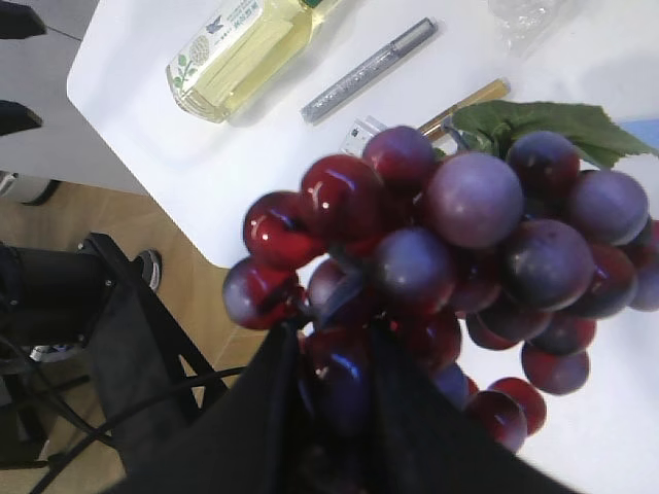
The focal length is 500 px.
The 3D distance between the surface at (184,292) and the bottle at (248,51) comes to 52.4 inches.
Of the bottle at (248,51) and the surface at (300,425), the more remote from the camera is the bottle at (248,51).
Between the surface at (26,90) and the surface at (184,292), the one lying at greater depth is the surface at (184,292).
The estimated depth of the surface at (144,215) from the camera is 72.0 inches.
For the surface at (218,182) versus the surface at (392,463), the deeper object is the surface at (218,182).
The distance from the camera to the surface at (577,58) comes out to 12.8 inches.
